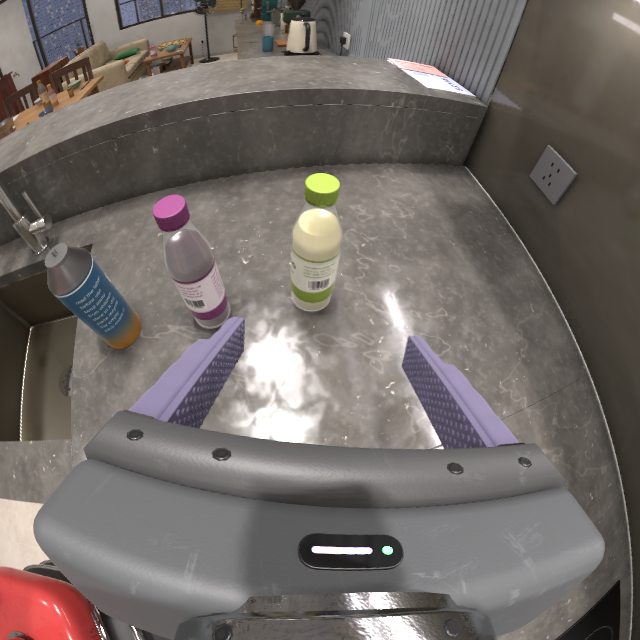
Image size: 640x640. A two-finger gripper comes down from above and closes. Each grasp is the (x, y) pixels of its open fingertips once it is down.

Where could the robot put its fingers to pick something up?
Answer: [[44, 268], [99, 255]]

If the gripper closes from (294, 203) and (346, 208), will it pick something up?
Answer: Yes

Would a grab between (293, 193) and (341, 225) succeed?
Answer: Yes

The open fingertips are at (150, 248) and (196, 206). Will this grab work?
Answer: Yes

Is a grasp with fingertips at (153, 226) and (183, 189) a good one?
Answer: No

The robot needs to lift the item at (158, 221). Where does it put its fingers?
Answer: [[152, 239], [201, 217]]

